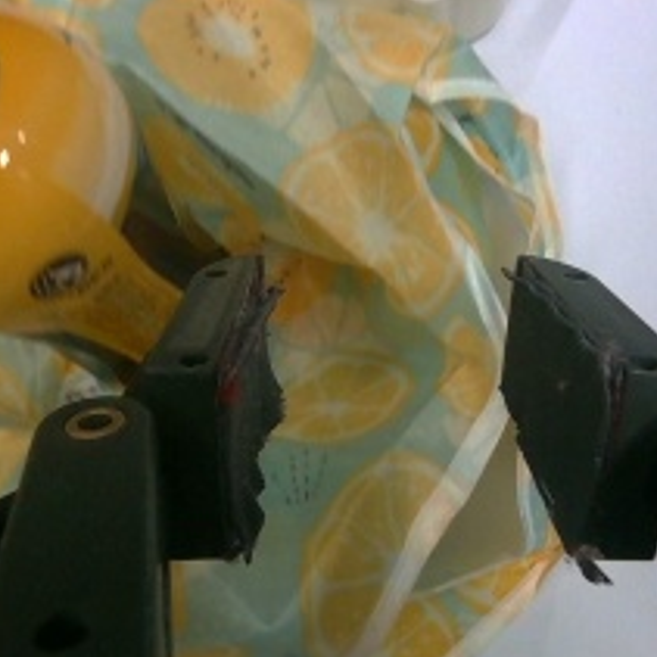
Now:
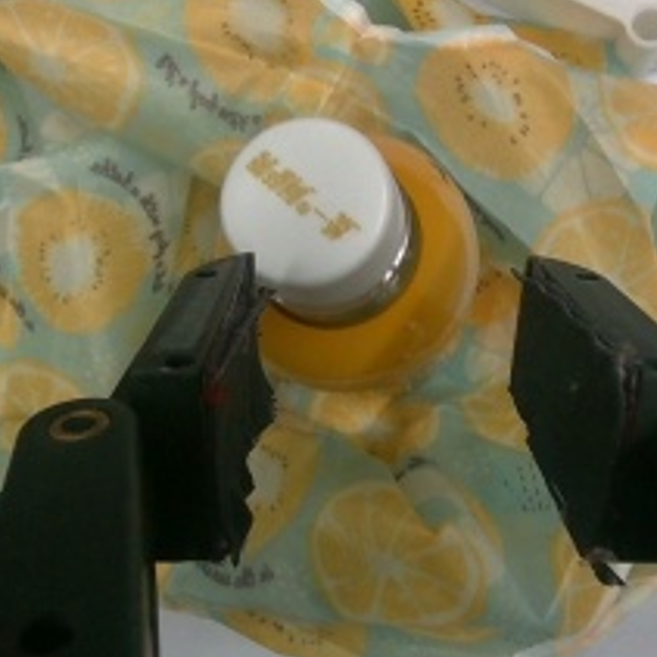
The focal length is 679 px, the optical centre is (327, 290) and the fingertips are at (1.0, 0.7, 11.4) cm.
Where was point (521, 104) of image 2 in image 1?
[261, 37]
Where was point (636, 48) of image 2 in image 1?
[416, 6]
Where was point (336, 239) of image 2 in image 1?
out of view
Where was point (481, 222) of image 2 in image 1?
[222, 167]
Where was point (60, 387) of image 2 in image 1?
out of view
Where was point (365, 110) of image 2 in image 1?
[83, 50]
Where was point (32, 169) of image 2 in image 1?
out of view
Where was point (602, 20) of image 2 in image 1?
out of view
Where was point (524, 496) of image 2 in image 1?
[291, 487]
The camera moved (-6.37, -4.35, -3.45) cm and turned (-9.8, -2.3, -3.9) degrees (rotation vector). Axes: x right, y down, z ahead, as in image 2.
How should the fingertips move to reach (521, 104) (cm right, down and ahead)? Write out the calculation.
Same point in image 1: (261, 37)
Lens distortion: small
Corrected for the turn = (261, 37) rotated by (9.8, 2.3, 3.9) degrees = (307, -108)
Shift in x = 307 - 521 = -214 px
Pixels from centre = 307 - 327 = -20 px
Depth = (focal length × move right - pixels from centre × move ahead) / shift = (679 × (-6.37) - (-20) × (-3.45)) / (-214) = (-4325.23 - 69) / (-214) = -4394.23 / (-214) = 20.5 cm
Right of the camera = (x - centre x) × depth / focal length = (521 - 327) × 20.5 / 679 = 5.9 cm
Down from the camera = (y - centre y) × depth / focal length = (104 - 290) × 20.5 / 679 = -5.6 cm
Offset = (right, down, depth) - fingertips = (5.9, -5.6, 20.5) - (1.0, 0.7, 11.4) = (4.9, -6.3, 9.1) cm
Between the fingers? no
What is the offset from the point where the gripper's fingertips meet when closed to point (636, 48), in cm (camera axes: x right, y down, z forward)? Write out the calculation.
Same point in image 1: (416, 6)
Lens distortion: small
Corrected for the turn = (416, 6) rotated by (9.8, 2.3, 3.9) degrees = (479, -136)
Shift in y = -136 - 48 = -184 px
Pixels from centre = -136 - 290 = -426 px
Depth = (focal length × move down - pixels from centre × move ahead) / shift = (679 × (-4.35) - (-426) × (-3.45)) / (-184) = (-2953.65 - 1469.7) / (-184) = -4423.35 / (-184) = 24.0 cm
Right of the camera = (x - centre x) × depth / focal length = (636 - 327) × 24.0 / 679 = 10.9 cm
Down from the camera = (y - centre y) × depth / focal length = (48 - 290) × 24.0 / 679 = -8.6 cm
Offset = (right, down, depth) - fingertips = (10.9, -8.6, 24.0) - (1.0, 0.7, 11.4) = (9.9, -9.3, 12.6) cm
Between the fingers? no
